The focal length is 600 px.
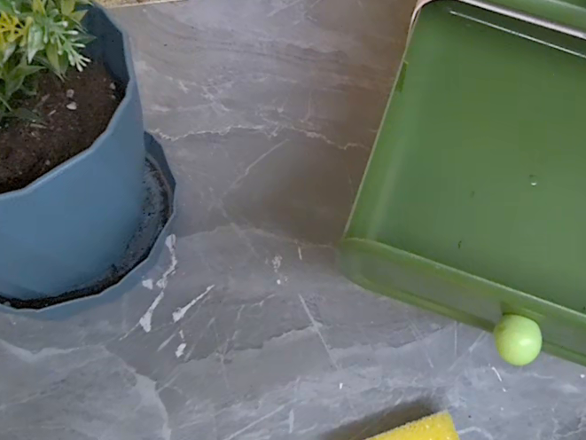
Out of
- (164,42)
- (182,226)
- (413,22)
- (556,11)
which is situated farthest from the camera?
(164,42)

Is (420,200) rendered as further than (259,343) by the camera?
No

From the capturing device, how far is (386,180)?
1.121 feet

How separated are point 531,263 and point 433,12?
0.531 feet

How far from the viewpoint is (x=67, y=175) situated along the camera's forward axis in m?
0.28

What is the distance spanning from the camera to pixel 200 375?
0.36 metres

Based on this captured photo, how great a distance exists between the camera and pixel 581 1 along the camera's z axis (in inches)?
11.05

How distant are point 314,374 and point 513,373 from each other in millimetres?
124

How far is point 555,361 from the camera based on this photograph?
0.37 meters

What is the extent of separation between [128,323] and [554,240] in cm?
25.5

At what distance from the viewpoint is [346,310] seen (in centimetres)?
38.3

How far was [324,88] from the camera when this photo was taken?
18.67 inches

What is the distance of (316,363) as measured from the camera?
1.205 feet

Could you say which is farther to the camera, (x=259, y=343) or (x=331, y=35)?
(x=331, y=35)

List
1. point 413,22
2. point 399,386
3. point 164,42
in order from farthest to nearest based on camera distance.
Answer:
point 164,42, point 399,386, point 413,22

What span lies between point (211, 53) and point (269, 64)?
4.7 cm

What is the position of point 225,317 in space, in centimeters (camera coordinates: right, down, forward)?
(-3.7, 5.3, 38.0)

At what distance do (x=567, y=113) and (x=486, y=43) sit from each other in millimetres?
69

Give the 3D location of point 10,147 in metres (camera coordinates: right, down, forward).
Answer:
(-0.129, -0.034, 0.300)

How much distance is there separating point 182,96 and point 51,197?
0.651 ft

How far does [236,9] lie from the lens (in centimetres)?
51.5

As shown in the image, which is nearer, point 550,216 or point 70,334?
point 550,216

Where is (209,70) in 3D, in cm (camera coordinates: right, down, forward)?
(-6.3, -11.3, 47.8)
